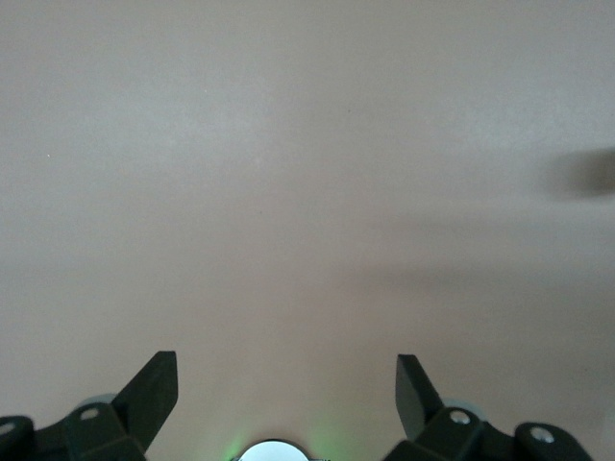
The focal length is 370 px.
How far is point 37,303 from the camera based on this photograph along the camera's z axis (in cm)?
67.0

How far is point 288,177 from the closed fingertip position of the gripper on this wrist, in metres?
0.49

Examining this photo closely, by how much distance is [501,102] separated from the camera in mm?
597

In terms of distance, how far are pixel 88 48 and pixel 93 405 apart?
66.2cm

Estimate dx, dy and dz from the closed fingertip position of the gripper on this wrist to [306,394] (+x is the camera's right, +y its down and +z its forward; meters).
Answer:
(0.002, 0.238, 0.533)

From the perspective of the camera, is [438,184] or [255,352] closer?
[438,184]

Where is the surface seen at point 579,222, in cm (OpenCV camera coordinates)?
(46.1, -2.1, 63.1)

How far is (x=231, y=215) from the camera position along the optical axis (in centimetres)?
63.6

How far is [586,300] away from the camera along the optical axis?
65.7 cm

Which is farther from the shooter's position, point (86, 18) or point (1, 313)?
point (1, 313)

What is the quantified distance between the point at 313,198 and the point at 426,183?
0.19 meters

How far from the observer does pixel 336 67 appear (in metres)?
0.59

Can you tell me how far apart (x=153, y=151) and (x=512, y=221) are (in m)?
0.62

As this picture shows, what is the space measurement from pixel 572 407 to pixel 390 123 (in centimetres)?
63.0

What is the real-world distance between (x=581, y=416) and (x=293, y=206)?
671 mm

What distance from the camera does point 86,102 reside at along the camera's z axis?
0.60 m

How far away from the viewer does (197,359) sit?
0.69 meters

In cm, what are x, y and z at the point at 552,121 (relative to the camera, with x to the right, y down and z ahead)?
(39.4, -18.5, 60.1)

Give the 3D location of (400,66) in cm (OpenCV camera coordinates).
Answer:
(14.2, -26.7, 58.9)

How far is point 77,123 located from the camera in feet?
2.00

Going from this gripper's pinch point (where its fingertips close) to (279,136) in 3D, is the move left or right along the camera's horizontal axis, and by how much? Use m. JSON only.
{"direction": "left", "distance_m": 0.041}

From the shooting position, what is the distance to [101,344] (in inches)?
26.92

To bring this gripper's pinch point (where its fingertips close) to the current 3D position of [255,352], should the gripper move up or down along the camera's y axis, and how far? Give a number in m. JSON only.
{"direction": "down", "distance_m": 0.155}

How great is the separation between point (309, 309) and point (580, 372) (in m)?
0.52
